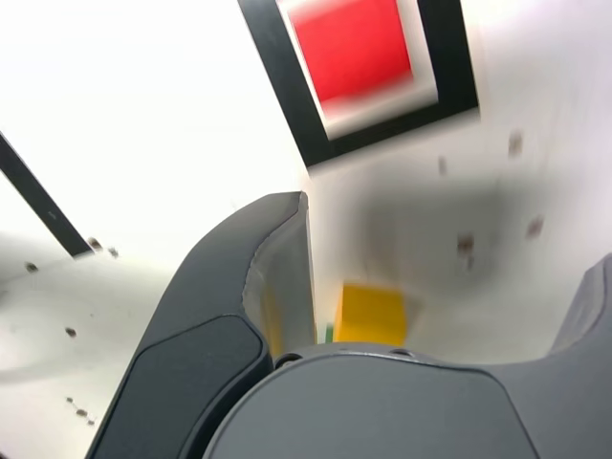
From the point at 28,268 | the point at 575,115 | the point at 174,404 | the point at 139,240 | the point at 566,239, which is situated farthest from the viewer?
the point at 28,268

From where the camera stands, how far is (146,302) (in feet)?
0.938

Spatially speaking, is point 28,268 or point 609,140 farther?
point 28,268

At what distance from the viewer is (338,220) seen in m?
0.232

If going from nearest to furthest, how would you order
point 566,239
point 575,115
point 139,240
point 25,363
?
point 575,115 < point 566,239 < point 139,240 < point 25,363

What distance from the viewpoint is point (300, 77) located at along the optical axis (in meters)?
0.193

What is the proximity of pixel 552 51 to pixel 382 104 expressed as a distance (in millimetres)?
81

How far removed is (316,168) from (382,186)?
1.57 inches

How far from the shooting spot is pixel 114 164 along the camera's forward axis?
231 mm

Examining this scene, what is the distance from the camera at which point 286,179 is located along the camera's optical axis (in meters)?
0.223

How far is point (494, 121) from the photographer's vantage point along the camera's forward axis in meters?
0.193

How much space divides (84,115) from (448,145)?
20.9 centimetres

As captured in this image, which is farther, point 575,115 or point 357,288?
point 357,288

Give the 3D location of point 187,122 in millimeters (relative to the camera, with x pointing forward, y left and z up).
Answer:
(212, 66, 61)

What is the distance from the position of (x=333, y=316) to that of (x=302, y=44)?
0.584ft

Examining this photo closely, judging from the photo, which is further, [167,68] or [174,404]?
[167,68]

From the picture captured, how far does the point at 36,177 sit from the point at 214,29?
0.156m

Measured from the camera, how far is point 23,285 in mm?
293

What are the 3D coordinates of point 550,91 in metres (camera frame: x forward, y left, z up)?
(0.183, -0.122, 0.069)

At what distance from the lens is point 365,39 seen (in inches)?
7.14

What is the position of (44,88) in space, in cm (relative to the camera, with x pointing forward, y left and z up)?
(21.2, 14.8, 8.1)

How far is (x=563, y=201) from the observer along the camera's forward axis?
20.9 cm

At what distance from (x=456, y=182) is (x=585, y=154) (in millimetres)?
66
